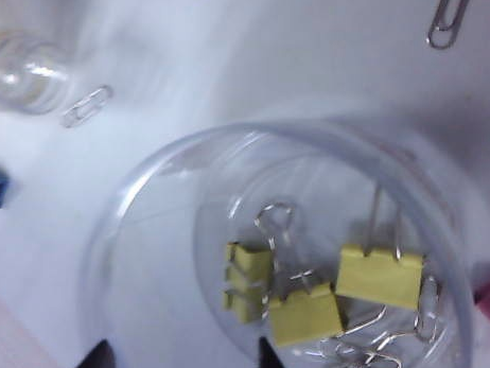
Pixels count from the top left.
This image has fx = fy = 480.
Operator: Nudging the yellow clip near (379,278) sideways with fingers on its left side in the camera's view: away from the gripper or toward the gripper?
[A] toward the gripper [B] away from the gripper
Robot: B
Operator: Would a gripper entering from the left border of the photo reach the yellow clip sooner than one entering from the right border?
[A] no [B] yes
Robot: A
